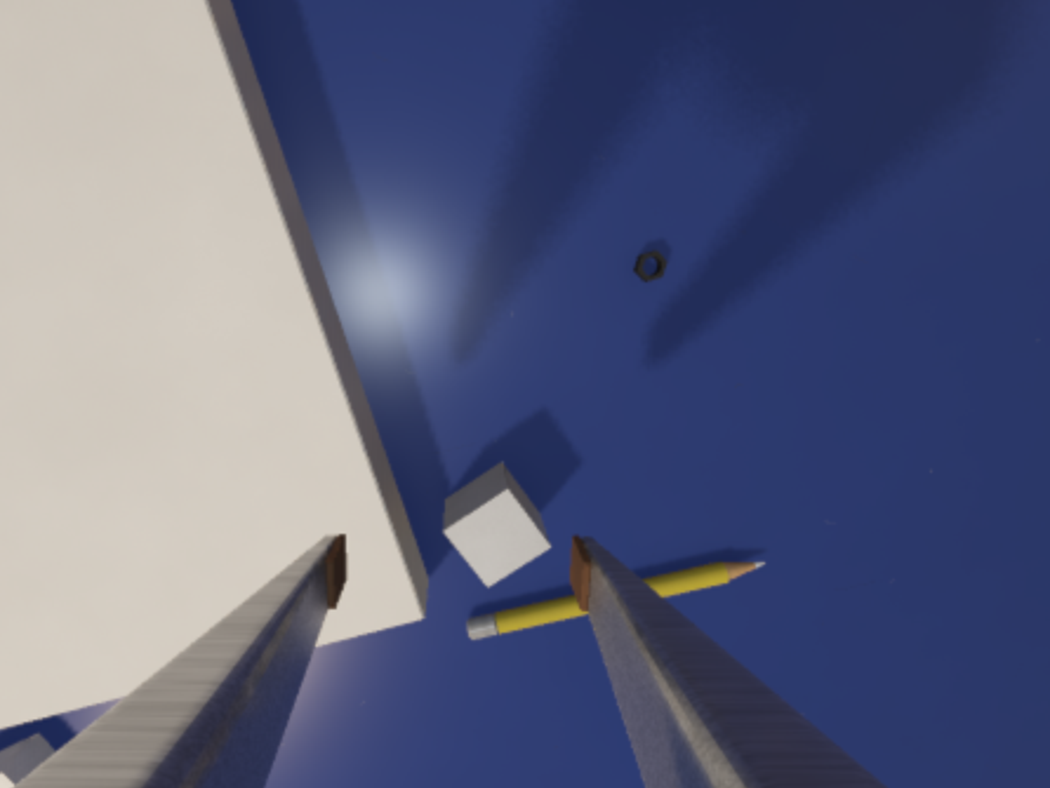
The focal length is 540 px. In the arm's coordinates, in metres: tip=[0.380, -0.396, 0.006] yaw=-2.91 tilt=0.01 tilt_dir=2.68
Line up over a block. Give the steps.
Block: pixel (495, 525)
Spot straight below the gripper: (458, 476)
Offset right in the image: about 0.014 m
Offset up in the image: about -0.007 m
Image right, in the arm's axes = (cos(yaw), sin(yaw)) = (cos(-2.91), sin(-2.91)) = (-0.973, -0.230)
Image up, in the arm's axes = (-sin(yaw), cos(yaw)) = (0.230, -0.973)
Move = offset right * image right + offset up * image up = 0.014 * (-0.973, -0.230) + (-0.007) * (0.230, -0.973) = (-0.015, 0.004) m
New position = tip + move = (0.380, -0.396) + (-0.015, 0.004) = (0.365, -0.392) m
Distance to move = sqrt((-0.015)^2 + 0.004^2) = 0.016 m
Lined up before moving (within 0.02 m)? 0.016 < 0.02, so yes
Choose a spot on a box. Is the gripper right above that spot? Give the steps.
Box: pixel (92, 349)
Spot straight below the gripper: (458, 476)
Offset right in the image: about -0.118 m
Offset up in the image: about 0.054 m
Image right, in the arm's axes = (cos(yaw), sin(yaw)) = (cos(-2.91), sin(-2.91)) = (-0.973, -0.230)
Image up, in the arm's axes = (-sin(yaw), cos(yaw)) = (0.230, -0.973)
Move = offset right * image right + offset up * image up = -0.118 * (-0.973, -0.230) + 0.054 * (0.230, -0.973) = (0.127, -0.025) m
New position = tip + move = (0.380, -0.396) + (0.127, -0.025) = (0.507, -0.421) m
Distance to move = sqrt(0.127^2 + (-0.025)^2) = 0.129 m
Lined up (within 0.02 m)? 0.129 >= 0.02, so no
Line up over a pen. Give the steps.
Pen: pixel (568, 605)
Spot straight below the gripper: (458, 476)
Offset right in the image: about 0.046 m
Offset up in the image: about -0.054 m
Image right, in the arm's axes = (cos(yaw), sin(yaw)) = (cos(-2.91), sin(-2.91)) = (-0.973, -0.230)
Image up, in the arm's axes = (-sin(yaw), cos(yaw)) = (0.230, -0.973)
Move = offset right * image right + offset up * image up = 0.046 * (-0.973, -0.230) + (-0.054) * (0.230, -0.973) = (-0.057, 0.042) m
New position = tip + move = (0.380, -0.396) + (-0.057, 0.042) = (0.323, -0.354) m
Distance to move = sqrt((-0.057)^2 + 0.042^2) = 0.071 m
Lined up before moving (within 0.02 m)? 0.071 >= 0.02, so no
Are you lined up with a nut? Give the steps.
Nut: pixel (660, 266)
Spot straight below the gripper: (458, 476)
Offset right in the image: about 0.072 m
Offset up in the image: about 0.083 m
Image right, in the arm's axes = (cos(yaw), sin(yaw)) = (cos(-2.91), sin(-2.91)) = (-0.973, -0.230)
Image up, in the arm's axes = (-sin(yaw), cos(yaw)) = (0.230, -0.973)
Move = offset right * image right + offset up * image up = 0.072 * (-0.973, -0.230) + 0.083 * (0.230, -0.973) = (-0.051, -0.097) m
New position = tip + move = (0.380, -0.396) + (-0.051, -0.097) = (0.329, -0.493) m
Distance to move = sqrt((-0.051)^2 + (-0.097)^2) = 0.110 m
Lined up (within 0.02 m)? 0.110 >= 0.02, so no
